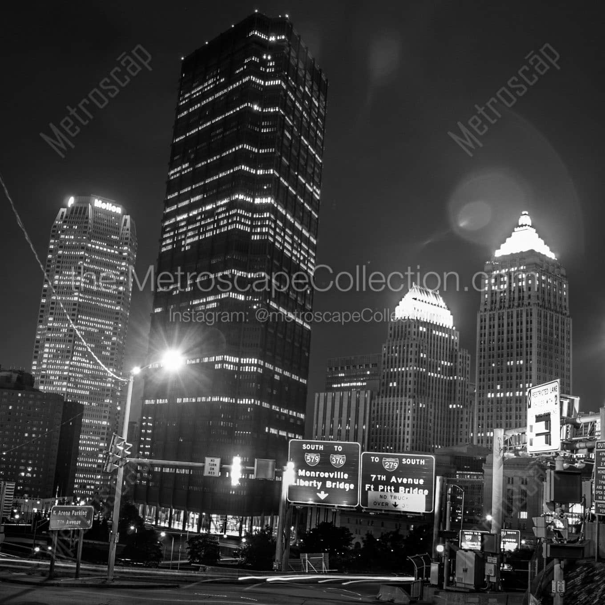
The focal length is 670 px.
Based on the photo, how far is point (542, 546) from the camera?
107ft

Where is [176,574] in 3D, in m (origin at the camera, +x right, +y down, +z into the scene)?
(-8.14, 17.58, 43.19)

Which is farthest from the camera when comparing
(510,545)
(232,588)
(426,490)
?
(510,545)

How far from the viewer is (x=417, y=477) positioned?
136ft

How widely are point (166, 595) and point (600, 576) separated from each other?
60.4ft

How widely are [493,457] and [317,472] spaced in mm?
18678

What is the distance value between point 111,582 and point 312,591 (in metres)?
10.8

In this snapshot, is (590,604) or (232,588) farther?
(232,588)

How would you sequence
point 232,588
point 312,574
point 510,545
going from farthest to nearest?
point 510,545
point 312,574
point 232,588

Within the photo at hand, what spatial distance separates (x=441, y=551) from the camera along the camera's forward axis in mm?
40500

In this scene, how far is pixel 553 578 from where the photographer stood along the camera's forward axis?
91.9ft

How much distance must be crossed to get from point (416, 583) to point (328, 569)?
103ft

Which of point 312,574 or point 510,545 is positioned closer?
point 312,574

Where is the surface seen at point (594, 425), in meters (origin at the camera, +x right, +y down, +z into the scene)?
(19.92, 8.41, 45.44)

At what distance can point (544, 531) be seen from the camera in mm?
29484

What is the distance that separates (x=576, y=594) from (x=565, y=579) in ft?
12.1

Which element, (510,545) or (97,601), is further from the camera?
(510,545)

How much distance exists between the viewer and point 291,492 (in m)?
42.9

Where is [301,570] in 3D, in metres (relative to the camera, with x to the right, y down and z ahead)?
(-0.07, 26.24, 65.31)

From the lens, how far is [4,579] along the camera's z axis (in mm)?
30594

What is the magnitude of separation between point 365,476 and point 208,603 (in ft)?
56.7

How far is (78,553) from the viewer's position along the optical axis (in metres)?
35.3

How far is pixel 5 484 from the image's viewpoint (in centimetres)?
5734
